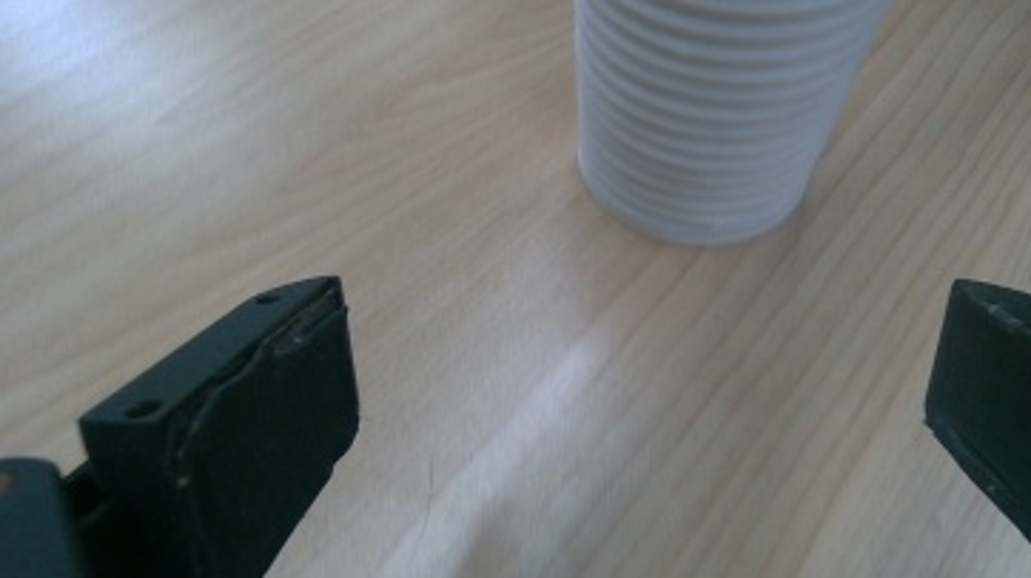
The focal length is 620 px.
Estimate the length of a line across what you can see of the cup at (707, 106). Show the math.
True size: about 6.7 cm
Edge pixels: (579, 106), (841, 106)
Size in the image = 841 - 579 = 262 px
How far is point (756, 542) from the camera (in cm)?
14.1
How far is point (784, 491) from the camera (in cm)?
14.7
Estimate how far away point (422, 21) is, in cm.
23.0
